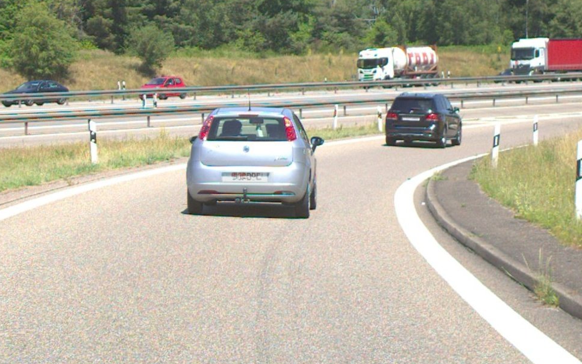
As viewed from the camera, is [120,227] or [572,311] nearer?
[572,311]

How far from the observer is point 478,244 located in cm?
2362

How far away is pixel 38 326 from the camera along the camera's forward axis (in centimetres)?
1416

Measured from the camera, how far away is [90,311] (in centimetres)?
1519

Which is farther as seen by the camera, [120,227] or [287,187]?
[287,187]

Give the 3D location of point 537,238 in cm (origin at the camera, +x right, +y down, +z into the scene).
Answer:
(265, 61, 2248)

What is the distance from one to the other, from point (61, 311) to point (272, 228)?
33.6 ft

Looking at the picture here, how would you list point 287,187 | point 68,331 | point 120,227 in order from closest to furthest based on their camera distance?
point 68,331 → point 120,227 → point 287,187

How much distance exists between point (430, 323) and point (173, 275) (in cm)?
391

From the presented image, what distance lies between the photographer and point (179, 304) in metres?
15.8

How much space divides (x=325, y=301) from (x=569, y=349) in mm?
3261

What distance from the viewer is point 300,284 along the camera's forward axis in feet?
58.9

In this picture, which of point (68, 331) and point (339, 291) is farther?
point (339, 291)

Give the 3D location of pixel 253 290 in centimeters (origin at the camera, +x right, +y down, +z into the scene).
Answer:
(-31, 90, 1719)

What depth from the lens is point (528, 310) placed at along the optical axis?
637 inches

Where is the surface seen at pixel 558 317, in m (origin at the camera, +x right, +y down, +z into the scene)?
(2.00, 1.01, 15.61)

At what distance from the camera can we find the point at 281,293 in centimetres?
1689

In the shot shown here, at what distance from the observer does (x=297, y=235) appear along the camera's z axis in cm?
2431

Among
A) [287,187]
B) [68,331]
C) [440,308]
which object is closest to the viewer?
[68,331]

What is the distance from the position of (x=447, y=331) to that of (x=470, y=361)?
1691mm

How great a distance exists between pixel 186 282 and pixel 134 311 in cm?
241

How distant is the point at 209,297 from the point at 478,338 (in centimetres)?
305

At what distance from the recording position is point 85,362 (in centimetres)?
1230
